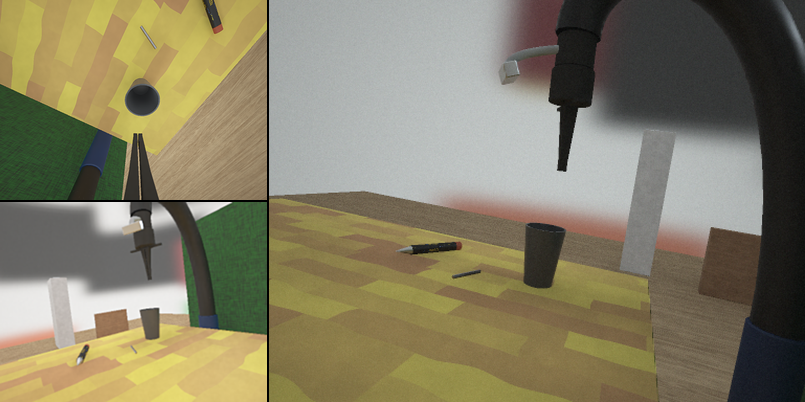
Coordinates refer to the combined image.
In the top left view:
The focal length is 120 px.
Please say if the cup located at column 141, row 98 is on the left or right of the tool.
Right, no doubt.
how far ahead along the gripper direction is the cup located at column 141, row 98
[millimeters] Roughly is fine.
Around 184mm to go.
